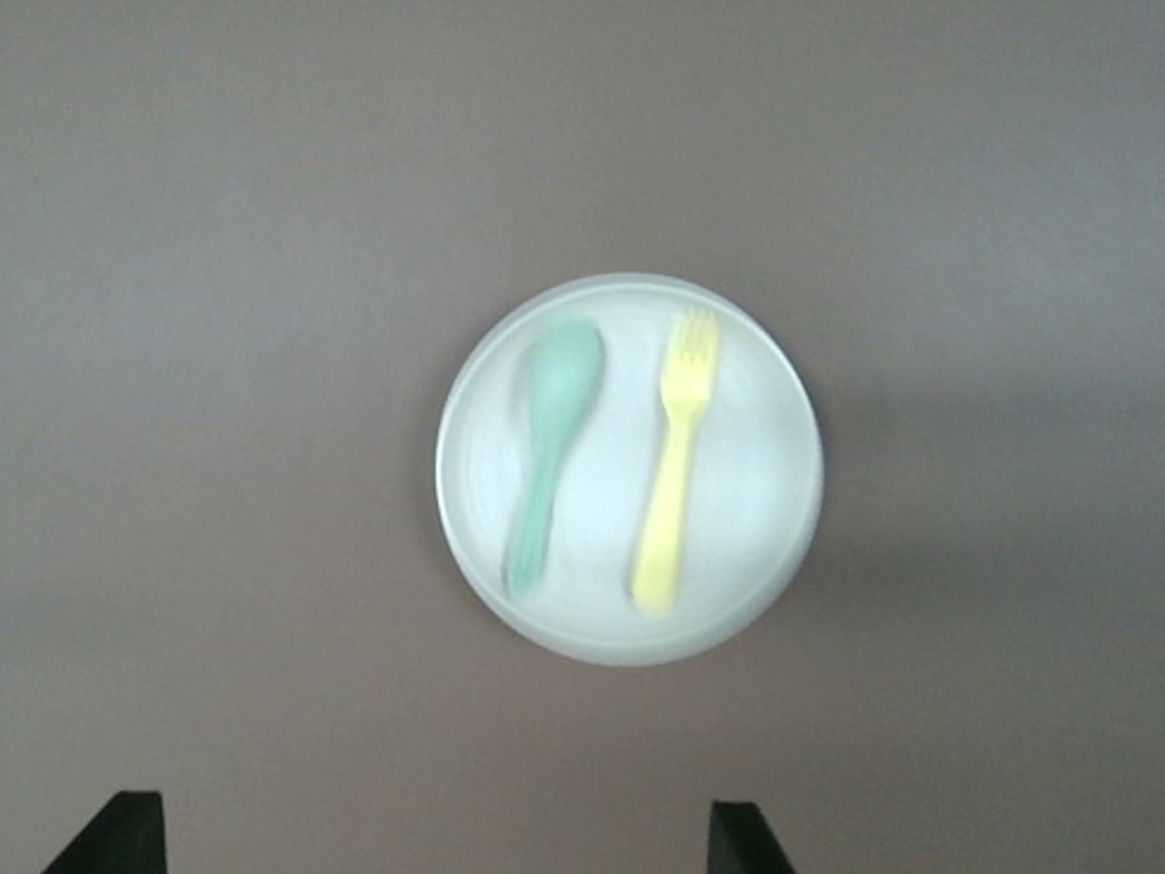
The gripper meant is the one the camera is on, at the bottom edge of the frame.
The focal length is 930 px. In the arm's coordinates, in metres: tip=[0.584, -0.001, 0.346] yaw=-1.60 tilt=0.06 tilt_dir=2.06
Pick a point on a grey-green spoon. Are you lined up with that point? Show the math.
Grey-green spoon: at (570, 351)
Spot straight below the gripper: (510, 542)
Offset right in the picture ≈ 0.033 m
Offset up in the picture ≈ 0.103 m
Picture right, in the arm's axes = (cos(yaw), sin(yaw)) = (cos(-1.60), sin(-1.60)) = (-0.029, -1.000)
Picture up, in the arm's axes = (-sin(yaw), cos(yaw)) = (1.000, -0.029)
Move = offset right × picture right + offset up × picture up = 0.033 × (-0.029, -1.000) + 0.103 × (1.000, -0.029) = (0.102, -0.036) m
New position = tip + move = (0.584, -0.001) + (0.102, -0.036) = (0.686, -0.037) m
Distance to move = √(0.102² + (-0.036)²) = 0.108 m
Lined up (within 0.02 m)? 0.108 ≥ 0.02, so no
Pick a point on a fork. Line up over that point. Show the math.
Fork: at (687, 379)
Spot straight below the gripper: (510, 542)
Offset right in the picture ≈ 0.095 m
Offset up in the picture ≈ 0.087 m
Picture right, in the arm's axes = (cos(yaw), sin(yaw)) = (cos(-1.60), sin(-1.60)) = (-0.029, -1.000)
Picture up, in the arm's axes = (-sin(yaw), cos(yaw)) = (1.000, -0.029)
Move = offset right × picture right + offset up × picture up = 0.095 × (-0.029, -1.000) + 0.087 × (1.000, -0.029) = (0.084, -0.098) m
New position = tip + move = (0.584, -0.001) + (0.084, -0.098) = (0.668, -0.099) m
Distance to move = √(0.084² + (-0.098)²) = 0.129 m
Lined up before the move (within 0.02 m)? 0.129 ≥ 0.02, so no
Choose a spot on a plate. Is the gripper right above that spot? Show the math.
Plate: at (756, 470)
Spot straight below the gripper: (510, 542)
Offset right in the picture ≈ 0.133 m
Offset up in the picture ≈ 0.038 m
Picture right, in the arm's axes = (cos(yaw), sin(yaw)) = (cos(-1.60), sin(-1.60)) = (-0.029, -1.000)
Picture up, in the arm's axes = (-sin(yaw), cos(yaw)) = (1.000, -0.029)
Move = offset right × picture right + offset up × picture up = 0.133 × (-0.029, -1.000) + 0.038 × (1.000, -0.029) = (0.034, -0.134) m
New position = tip + move = (0.584, -0.001) + (0.034, -0.134) = (0.618, -0.135) m
Distance to move = √(0.034² + (-0.134)²) = 0.138 m
Lined up (within 0.02 m)? 0.138 ≥ 0.02, so no
